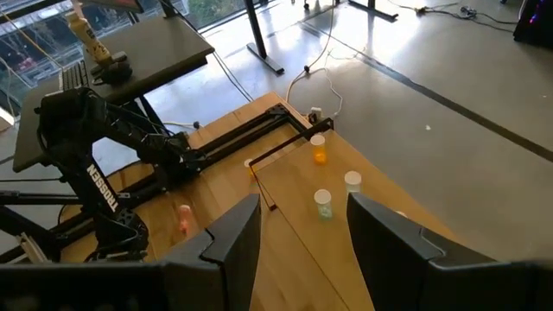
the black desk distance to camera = 108.6 cm
